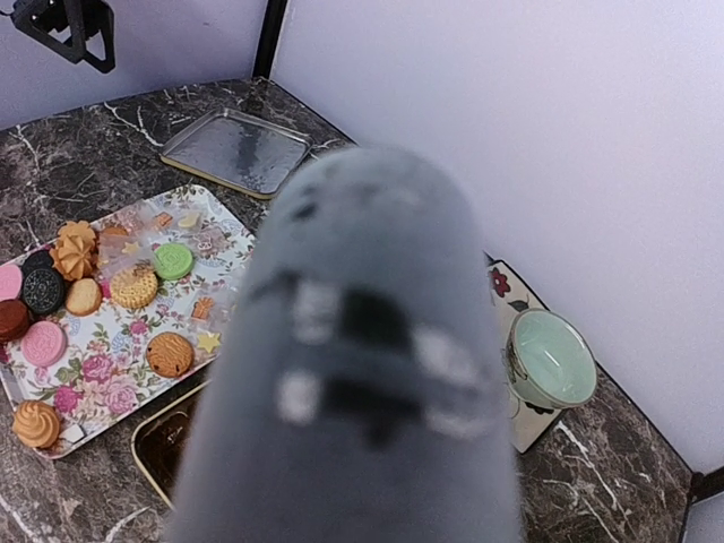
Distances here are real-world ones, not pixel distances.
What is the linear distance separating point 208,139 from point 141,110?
0.513 ft

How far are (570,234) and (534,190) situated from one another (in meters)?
0.080

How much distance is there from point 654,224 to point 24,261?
2.355 feet

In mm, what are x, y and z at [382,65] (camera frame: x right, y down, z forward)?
(53, -348, 586)

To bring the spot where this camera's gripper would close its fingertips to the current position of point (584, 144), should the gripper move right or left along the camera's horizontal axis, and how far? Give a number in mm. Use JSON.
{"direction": "right", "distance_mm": 299}

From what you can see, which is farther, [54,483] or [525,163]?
[525,163]

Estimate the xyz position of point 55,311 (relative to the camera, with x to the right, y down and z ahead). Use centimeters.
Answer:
(-27.7, 3.7, 28.9)

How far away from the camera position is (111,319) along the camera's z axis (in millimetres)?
308

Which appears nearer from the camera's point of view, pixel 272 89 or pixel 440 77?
pixel 440 77

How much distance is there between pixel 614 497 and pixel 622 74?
0.508 metres

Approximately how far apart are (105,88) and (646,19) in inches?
33.18

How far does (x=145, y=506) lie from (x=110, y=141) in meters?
0.564

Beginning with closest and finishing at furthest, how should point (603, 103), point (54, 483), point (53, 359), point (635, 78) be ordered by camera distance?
point (54, 483) < point (53, 359) < point (635, 78) < point (603, 103)

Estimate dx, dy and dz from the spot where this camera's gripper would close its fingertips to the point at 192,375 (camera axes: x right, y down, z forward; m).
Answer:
(-0.134, 0.034, 0.207)

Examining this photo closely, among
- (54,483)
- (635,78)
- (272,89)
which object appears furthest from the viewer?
(272,89)

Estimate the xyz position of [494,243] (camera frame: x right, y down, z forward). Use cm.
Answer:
(22.0, -4.4, 56.7)

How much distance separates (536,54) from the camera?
1.362 feet

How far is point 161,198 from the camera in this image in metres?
0.413

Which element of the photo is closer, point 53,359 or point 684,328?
point 53,359

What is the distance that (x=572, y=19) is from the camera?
36.0 centimetres

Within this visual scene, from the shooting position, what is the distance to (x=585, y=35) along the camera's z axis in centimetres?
35.9

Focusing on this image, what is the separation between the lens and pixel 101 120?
501 mm

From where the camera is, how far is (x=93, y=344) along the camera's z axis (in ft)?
0.939

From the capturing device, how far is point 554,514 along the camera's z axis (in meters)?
0.077

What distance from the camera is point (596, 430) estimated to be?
1.297 feet

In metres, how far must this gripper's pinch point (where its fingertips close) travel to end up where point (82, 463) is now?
0.263

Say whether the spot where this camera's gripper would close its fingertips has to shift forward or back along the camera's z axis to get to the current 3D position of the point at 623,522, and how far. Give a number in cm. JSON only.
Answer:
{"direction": "back", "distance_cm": 4.3}
